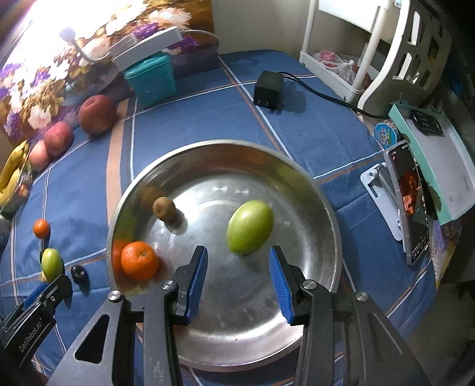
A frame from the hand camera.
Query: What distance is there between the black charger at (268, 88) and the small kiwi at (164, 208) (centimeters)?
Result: Approximately 22 centimeters.
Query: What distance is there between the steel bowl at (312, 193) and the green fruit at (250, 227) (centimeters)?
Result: Approximately 7 centimeters.
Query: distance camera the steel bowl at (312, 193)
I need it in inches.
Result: That's 7 inches.
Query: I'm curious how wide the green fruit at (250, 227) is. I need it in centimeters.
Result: Close to 4 centimeters.
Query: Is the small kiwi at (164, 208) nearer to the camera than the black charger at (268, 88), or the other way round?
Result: That's the small kiwi.
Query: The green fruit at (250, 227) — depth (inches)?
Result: Maybe 6 inches.
